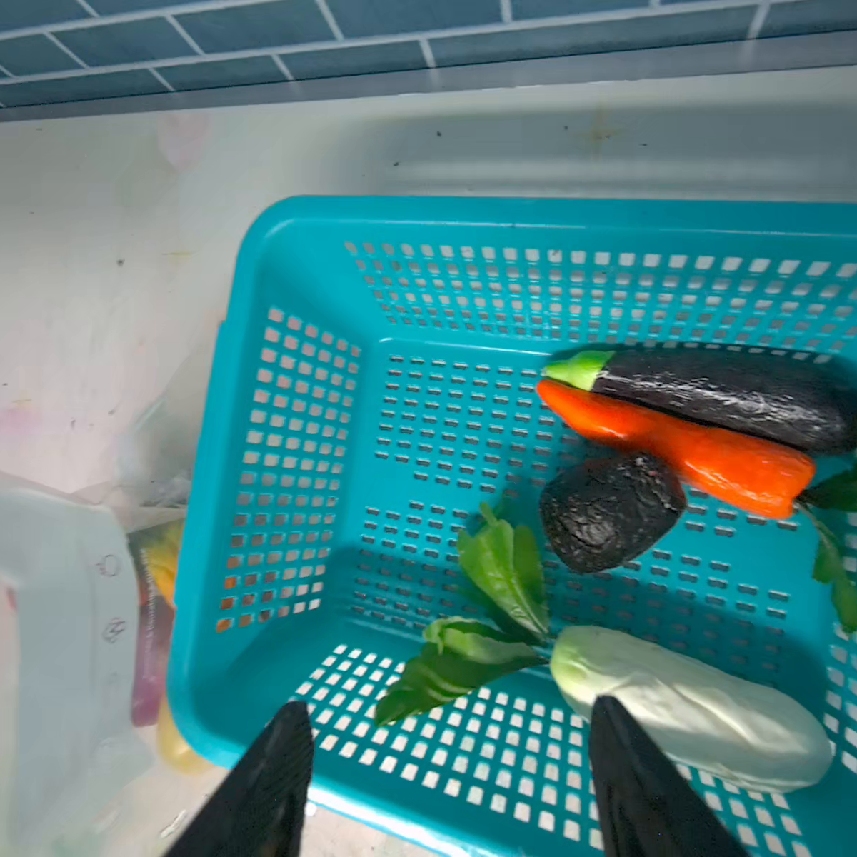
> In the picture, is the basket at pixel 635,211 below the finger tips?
no
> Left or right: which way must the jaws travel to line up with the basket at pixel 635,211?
right
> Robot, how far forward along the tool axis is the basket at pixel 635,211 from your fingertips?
around 15.8cm
